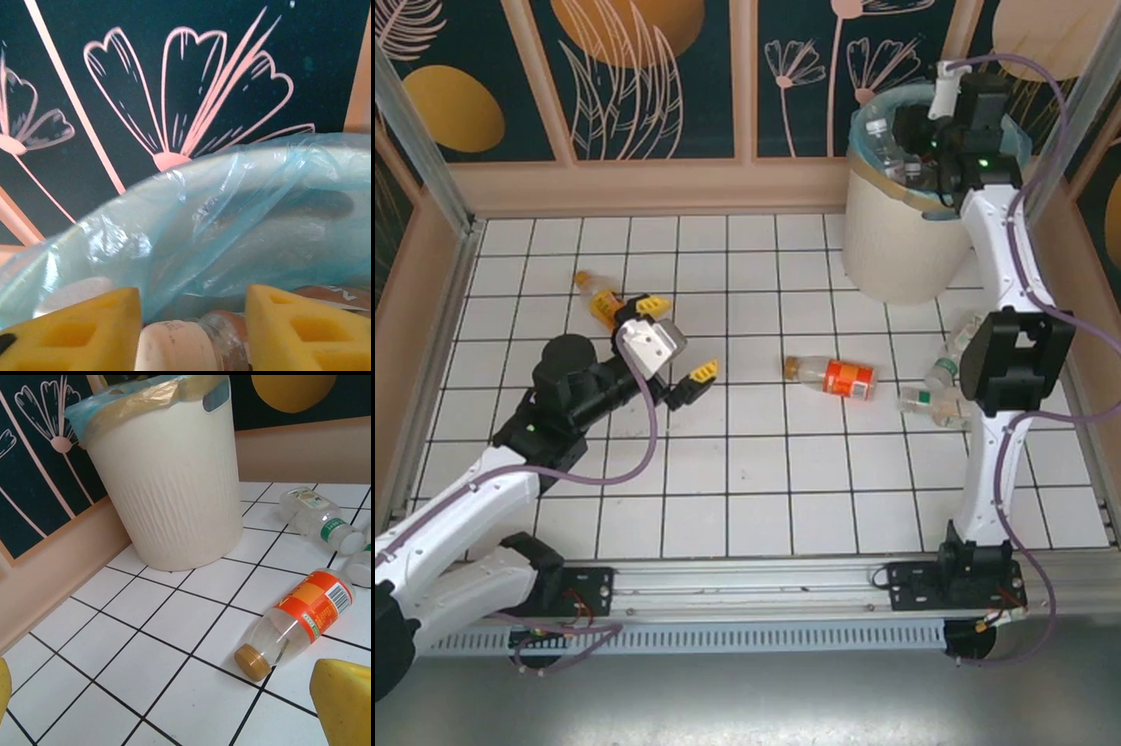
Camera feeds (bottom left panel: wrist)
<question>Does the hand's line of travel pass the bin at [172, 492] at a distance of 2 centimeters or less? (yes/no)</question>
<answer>no</answer>
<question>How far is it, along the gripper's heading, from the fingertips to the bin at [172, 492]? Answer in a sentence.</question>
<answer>Along where the gripper points, the separation between its tips and the bin at [172, 492] is 38.9 centimeters.</answer>
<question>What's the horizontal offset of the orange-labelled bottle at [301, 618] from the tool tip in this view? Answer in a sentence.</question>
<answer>Taken left-right from the claw, the orange-labelled bottle at [301, 618] is located 15.8 centimeters right.</answer>
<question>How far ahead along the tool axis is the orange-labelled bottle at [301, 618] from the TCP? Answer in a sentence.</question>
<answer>The gripper's remaining advance to be level with the orange-labelled bottle at [301, 618] is 20.5 centimeters.</answer>
